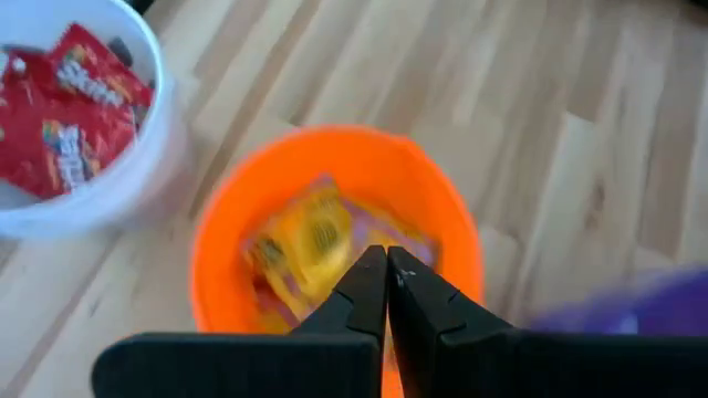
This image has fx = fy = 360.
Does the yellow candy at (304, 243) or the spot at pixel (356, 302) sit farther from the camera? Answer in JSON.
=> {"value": "yellow candy at (304, 243)"}
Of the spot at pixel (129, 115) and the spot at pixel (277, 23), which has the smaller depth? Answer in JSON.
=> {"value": "spot at pixel (129, 115)"}
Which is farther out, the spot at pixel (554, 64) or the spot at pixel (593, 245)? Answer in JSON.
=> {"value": "spot at pixel (554, 64)"}
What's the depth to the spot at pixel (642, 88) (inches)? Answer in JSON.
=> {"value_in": 14.4}
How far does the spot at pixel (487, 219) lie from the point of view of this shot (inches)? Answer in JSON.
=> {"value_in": 12.3}
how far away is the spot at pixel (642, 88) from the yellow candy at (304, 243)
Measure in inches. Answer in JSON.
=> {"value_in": 15.2}
